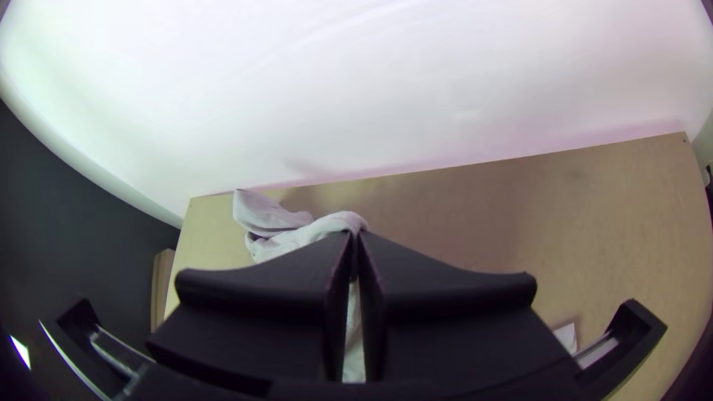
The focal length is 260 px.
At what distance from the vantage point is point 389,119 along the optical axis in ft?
1.027

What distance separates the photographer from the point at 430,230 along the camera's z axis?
0.316 meters

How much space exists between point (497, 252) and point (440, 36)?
0.248 metres

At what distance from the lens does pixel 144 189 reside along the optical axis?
677 millimetres

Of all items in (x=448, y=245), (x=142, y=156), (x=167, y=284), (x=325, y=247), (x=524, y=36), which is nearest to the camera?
(x=325, y=247)

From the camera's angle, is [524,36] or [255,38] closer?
[524,36]

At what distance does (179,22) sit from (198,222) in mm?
536

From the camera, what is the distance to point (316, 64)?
0.829ft

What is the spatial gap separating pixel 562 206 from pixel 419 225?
198 mm

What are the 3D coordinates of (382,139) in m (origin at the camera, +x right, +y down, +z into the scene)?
(0.037, -0.041, 0.349)

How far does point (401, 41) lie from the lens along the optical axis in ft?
0.719

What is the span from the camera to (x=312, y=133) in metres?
0.355

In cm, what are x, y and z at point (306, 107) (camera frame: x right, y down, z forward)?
(-6.2, -7.8, 31.2)

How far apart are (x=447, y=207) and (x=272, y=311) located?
1.033ft

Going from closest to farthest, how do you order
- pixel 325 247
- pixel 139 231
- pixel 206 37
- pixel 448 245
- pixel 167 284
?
pixel 325 247
pixel 206 37
pixel 448 245
pixel 167 284
pixel 139 231

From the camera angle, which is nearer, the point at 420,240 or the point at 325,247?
the point at 325,247

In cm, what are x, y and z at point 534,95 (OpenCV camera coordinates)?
(21.2, -8.8, 23.8)

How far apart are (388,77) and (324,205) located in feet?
0.776

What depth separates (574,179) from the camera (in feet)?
0.803

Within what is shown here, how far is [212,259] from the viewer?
1.586 ft

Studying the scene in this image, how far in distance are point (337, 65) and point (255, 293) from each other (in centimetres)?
25.2

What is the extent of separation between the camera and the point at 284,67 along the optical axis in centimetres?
25.9
